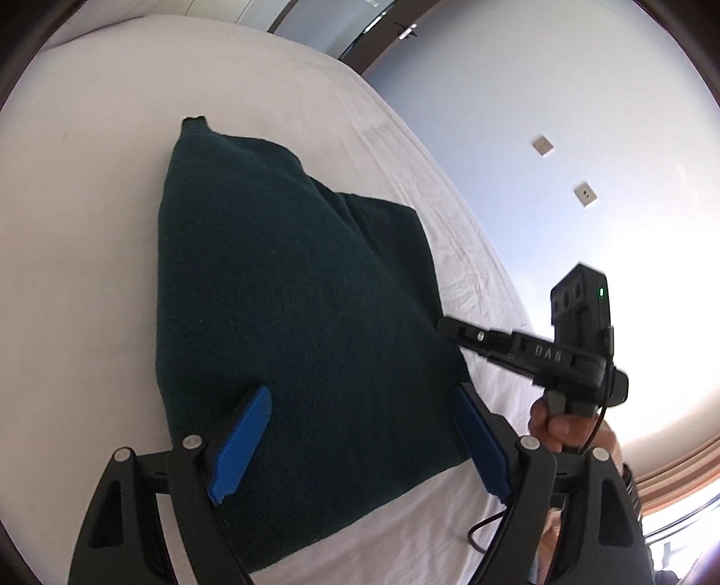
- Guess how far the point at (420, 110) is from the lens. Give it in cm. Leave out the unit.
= 144.9
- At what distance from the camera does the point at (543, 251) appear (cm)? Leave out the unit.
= 116.5
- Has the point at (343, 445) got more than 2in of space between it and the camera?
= yes
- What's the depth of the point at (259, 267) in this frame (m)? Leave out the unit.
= 0.161
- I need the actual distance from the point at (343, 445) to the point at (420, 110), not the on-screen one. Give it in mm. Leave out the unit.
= 1962
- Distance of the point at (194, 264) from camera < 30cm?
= yes
